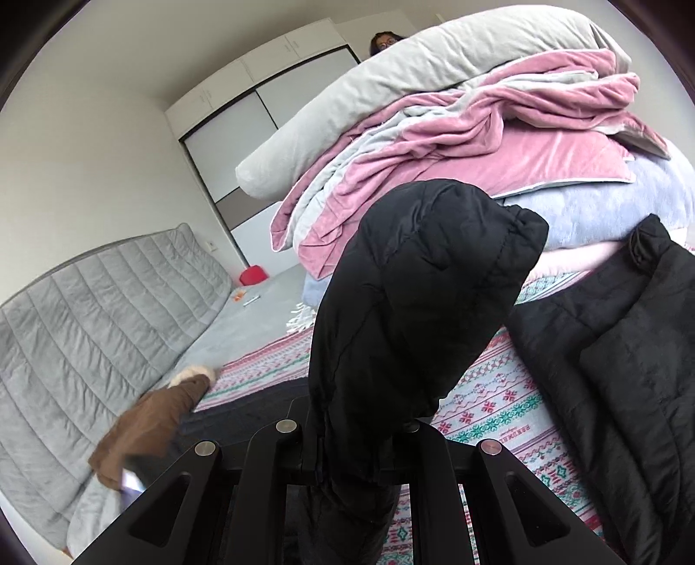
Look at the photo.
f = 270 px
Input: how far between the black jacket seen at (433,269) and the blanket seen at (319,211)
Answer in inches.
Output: 20.5
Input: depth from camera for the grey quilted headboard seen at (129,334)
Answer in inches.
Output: 33.2
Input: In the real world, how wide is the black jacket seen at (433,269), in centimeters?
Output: 4.6
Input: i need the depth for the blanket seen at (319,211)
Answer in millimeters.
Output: 543
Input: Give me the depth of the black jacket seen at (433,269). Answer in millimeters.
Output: 62
